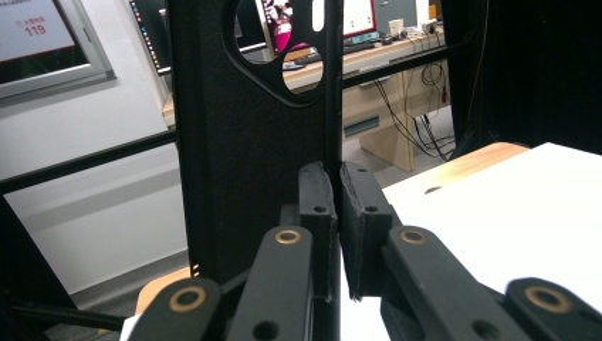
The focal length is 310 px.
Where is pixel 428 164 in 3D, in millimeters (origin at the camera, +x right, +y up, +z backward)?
(761, 35, -1858)

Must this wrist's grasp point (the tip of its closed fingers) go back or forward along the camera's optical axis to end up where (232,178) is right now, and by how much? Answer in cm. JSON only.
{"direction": "forward", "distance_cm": 3.4}

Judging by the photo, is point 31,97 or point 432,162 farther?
point 432,162

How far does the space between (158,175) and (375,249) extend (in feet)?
4.736

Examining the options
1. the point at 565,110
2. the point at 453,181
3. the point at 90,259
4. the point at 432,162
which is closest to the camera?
the point at 453,181

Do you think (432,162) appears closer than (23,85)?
No

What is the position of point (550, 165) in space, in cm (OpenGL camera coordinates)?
(43.6, 0.8, -53.7)

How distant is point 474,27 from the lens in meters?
1.300

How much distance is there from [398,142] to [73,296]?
6.089 ft

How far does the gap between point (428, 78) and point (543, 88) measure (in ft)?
1.758

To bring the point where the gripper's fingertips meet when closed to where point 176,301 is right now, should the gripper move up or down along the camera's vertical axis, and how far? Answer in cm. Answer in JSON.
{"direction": "down", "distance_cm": 1.7}

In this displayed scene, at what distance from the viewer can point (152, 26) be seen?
1.530 metres

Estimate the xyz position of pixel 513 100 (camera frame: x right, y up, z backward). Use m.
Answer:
(0.978, 0.323, -1.415)

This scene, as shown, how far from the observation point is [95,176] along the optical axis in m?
1.284

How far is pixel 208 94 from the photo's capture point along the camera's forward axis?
135mm

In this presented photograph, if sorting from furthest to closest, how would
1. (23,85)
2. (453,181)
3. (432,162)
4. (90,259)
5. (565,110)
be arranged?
(432,162)
(90,259)
(565,110)
(23,85)
(453,181)

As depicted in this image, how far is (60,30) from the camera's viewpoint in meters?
1.091

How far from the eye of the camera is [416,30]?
1.721 meters

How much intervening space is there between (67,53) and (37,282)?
0.838m

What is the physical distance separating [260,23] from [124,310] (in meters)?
1.567

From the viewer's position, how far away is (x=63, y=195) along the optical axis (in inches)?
49.88

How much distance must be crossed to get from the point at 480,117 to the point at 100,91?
64.45 inches

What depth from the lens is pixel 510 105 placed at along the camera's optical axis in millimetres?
1426

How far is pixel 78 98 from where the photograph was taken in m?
1.164

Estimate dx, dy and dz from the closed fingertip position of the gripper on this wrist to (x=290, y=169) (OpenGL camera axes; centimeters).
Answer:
(-1.5, 0.8, -3.0)

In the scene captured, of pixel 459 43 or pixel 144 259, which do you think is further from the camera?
pixel 144 259

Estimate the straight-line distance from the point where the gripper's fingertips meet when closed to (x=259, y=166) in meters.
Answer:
0.043
